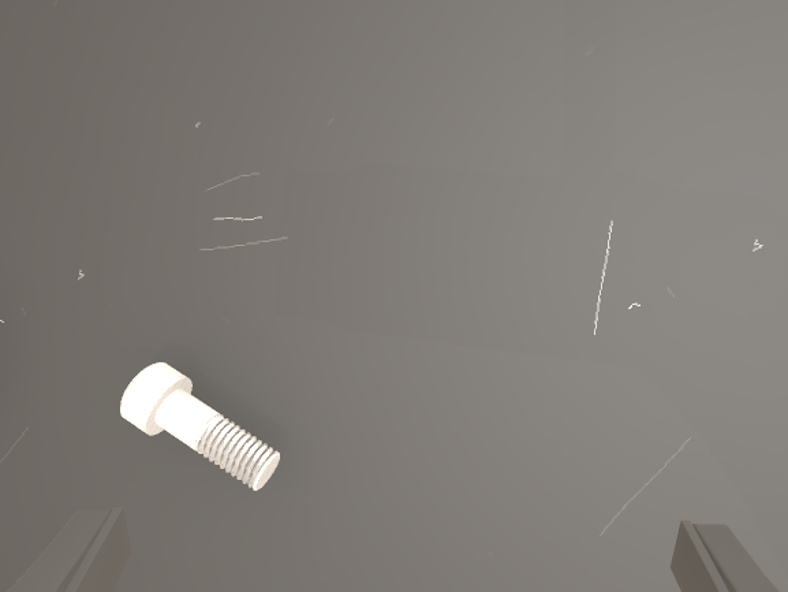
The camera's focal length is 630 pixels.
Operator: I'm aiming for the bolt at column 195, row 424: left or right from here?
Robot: Left
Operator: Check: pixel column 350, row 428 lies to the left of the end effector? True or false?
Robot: True
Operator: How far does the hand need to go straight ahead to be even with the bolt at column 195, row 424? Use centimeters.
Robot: 10 centimeters
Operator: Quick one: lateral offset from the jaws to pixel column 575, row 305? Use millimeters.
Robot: 61 millimeters right
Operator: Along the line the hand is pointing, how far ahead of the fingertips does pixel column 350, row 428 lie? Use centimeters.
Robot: 10 centimeters
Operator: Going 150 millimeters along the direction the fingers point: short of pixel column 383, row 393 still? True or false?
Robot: False
